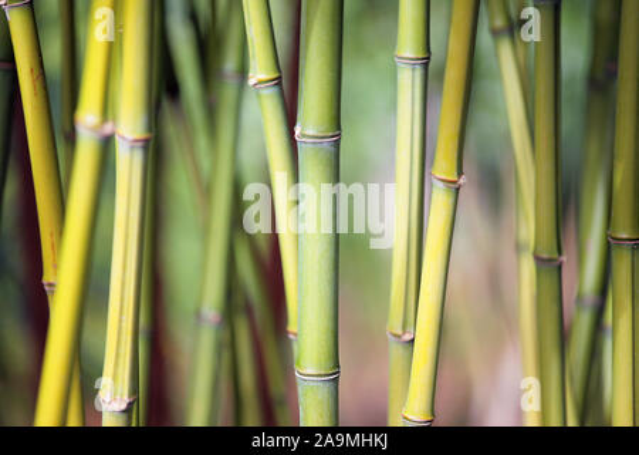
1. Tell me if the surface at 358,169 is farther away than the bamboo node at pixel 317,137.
Yes.
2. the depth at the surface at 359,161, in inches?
About 39.9 inches.
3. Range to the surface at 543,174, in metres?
Depth: 0.799 metres.
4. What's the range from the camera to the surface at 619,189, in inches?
That's 31.5 inches.
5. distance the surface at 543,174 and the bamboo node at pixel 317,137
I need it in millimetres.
Close to 200 millimetres.
